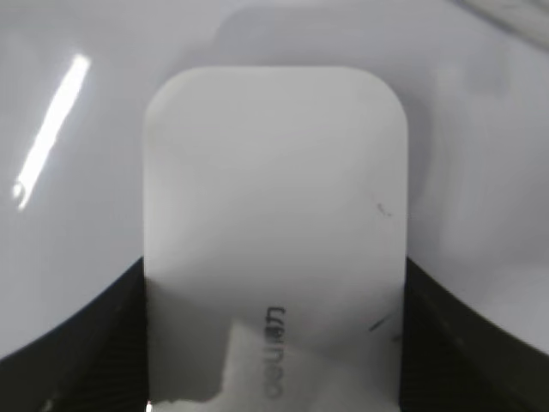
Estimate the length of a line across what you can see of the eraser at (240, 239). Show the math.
True size ≈ 6.1 cm
Endpoints: (144, 239), (407, 239)
Size in the image = 407 - 144 = 263 px
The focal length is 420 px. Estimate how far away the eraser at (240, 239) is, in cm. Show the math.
Depth = focal length * true size / size in the image = 420 * 6.1 / 263 = 9.7 cm
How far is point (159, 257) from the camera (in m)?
0.099
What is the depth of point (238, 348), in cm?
10.0
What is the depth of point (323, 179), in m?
0.097
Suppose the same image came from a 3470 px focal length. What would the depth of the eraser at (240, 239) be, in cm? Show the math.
Depth = focal length * true size / size in the image = 3470 * 6.1 / 263 = 80.5 cm
